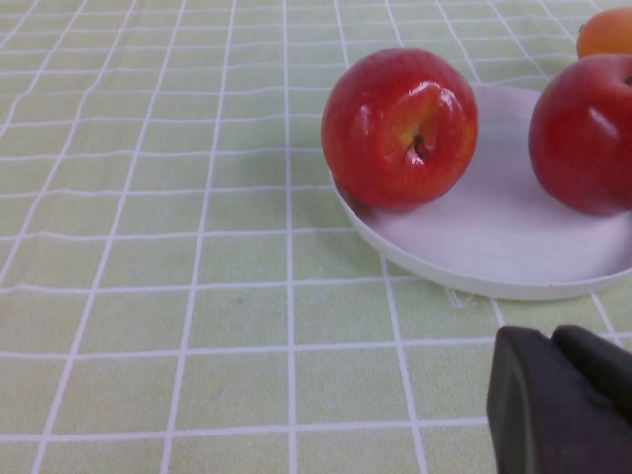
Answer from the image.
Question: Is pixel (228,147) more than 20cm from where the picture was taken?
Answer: Yes.

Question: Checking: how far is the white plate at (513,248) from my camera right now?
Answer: 30.8cm.

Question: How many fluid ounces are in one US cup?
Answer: 8 fluid ounces

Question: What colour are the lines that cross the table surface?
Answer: The lines are white.

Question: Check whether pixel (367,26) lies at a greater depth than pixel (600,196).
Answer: Yes.

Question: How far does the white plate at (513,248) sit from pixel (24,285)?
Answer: 24.5cm.

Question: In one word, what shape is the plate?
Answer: Round

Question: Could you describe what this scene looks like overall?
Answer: A pale plate holding red, apple-like fruit sits on a light green surface with a grid of lines. Part of an orange, rounded item shows at the upper right, and a dark gripper part pokes in at the lower right.

